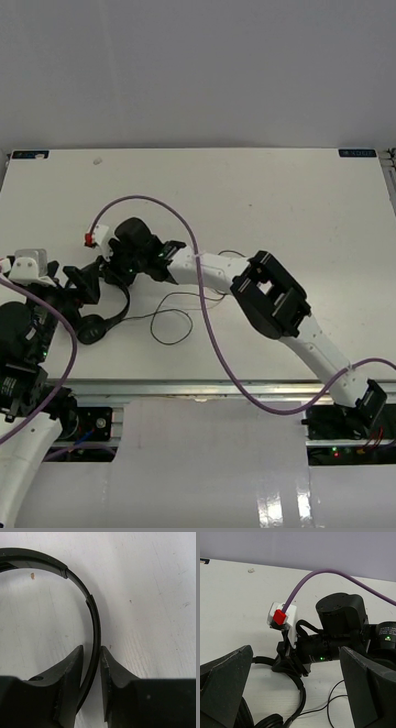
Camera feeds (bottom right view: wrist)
Do you know how wide the red plug at [279, 617] is? Use cm. Round it. Leave out the unit.
Answer:
2
Find the distance between the red plug at [279, 617] and the camera. Use cm. Round it. Leave out the unit.
Answer:
25
